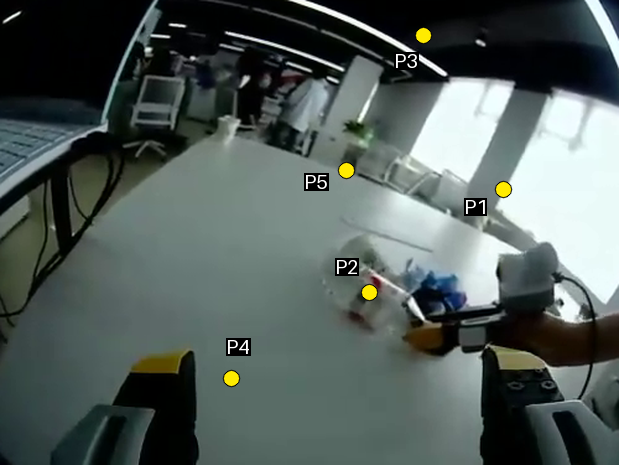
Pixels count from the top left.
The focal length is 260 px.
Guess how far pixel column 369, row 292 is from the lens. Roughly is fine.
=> 0.3 m
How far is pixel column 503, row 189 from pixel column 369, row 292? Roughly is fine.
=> 3.1 m
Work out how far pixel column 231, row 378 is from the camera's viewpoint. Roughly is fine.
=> 0.2 m
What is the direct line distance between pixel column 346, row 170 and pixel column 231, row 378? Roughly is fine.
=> 3.4 m
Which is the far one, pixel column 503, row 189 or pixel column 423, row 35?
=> pixel column 423, row 35
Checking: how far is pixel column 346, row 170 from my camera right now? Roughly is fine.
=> 3.4 m
